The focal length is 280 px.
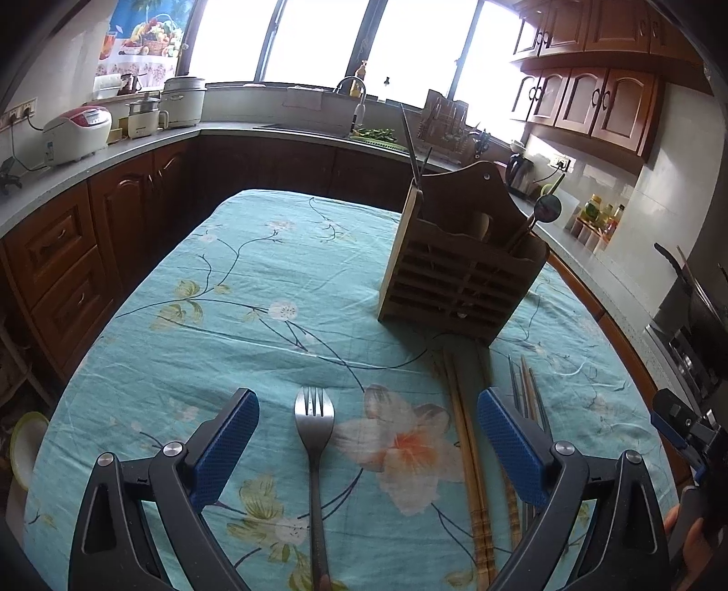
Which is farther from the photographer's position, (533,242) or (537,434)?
(533,242)

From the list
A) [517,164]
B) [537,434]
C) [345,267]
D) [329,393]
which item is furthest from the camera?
[517,164]

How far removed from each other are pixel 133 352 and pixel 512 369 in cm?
40.2

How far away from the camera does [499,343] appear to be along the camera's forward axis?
339mm

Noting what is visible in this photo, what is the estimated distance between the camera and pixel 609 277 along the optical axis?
71.3 centimetres

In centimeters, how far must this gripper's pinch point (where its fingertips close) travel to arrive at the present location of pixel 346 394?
10.8

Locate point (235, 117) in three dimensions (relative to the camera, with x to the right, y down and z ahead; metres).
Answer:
(-0.826, -1.245, 1.346)

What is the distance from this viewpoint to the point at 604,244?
85.1cm

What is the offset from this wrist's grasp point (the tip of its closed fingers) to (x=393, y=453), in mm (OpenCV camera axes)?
(21, 71, 72)

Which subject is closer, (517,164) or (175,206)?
(175,206)

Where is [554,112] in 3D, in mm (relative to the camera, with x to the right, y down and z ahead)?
(981, -1061, 962)

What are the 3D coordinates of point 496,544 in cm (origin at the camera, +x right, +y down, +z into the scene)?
(10.1, 17.7, 15.2)

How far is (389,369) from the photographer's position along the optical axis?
265 millimetres

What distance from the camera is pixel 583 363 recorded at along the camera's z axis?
36.1 cm

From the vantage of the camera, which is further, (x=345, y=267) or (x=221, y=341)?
(x=345, y=267)

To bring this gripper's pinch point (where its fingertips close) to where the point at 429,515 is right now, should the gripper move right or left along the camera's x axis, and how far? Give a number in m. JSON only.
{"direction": "right", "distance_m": 0.046}

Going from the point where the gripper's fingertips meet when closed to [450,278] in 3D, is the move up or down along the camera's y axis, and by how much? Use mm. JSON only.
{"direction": "up", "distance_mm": 71}

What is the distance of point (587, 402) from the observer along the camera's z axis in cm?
29.6

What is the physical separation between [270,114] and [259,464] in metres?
1.88

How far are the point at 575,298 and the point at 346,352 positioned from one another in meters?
0.61

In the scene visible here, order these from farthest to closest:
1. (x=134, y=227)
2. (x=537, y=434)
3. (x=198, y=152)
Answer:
(x=198, y=152) > (x=134, y=227) > (x=537, y=434)

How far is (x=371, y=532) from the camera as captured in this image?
0.499ft

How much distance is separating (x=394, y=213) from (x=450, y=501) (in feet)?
1.75

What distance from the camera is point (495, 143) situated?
60.38 inches

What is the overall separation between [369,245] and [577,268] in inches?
25.02

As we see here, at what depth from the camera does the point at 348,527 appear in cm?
15.2

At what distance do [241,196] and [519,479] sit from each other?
58.6cm
